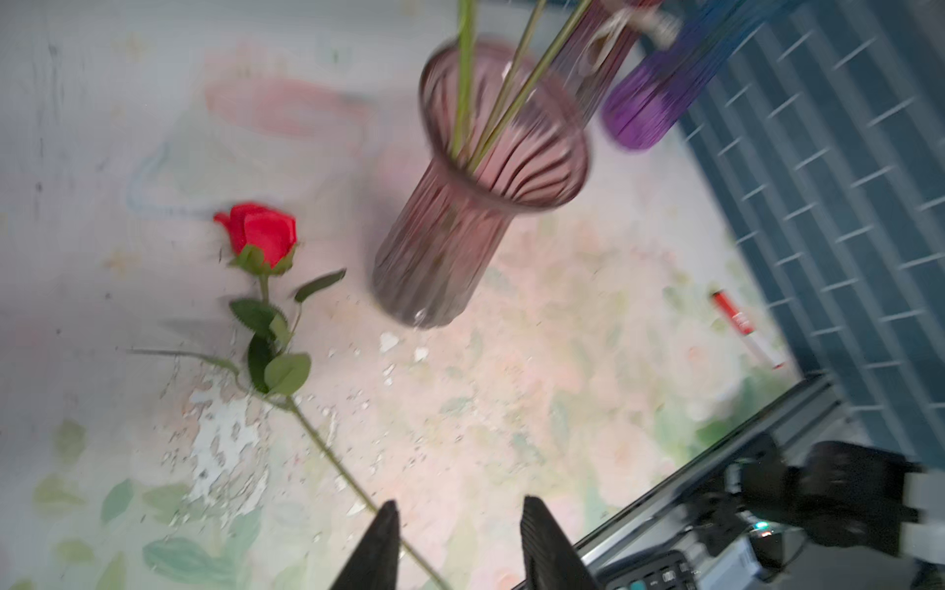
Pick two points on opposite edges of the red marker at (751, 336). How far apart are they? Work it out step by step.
Real size: about 15.5 cm
Edge pixels: (714, 292), (778, 367)
Size in pixels = sqrt((778 - 714)^2 + (367 - 292)^2) = 99 px
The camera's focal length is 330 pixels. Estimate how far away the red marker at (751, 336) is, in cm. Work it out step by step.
Depth = focal length * real size / size in pixels = 330 * 15.5 / 99 = 51.7 cm
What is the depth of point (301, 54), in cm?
39.4
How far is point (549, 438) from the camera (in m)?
0.37
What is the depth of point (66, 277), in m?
0.27
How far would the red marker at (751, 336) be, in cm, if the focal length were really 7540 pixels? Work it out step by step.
Depth = focal length * real size / size in pixels = 7540 * 15.5 / 99 = 1180.5 cm
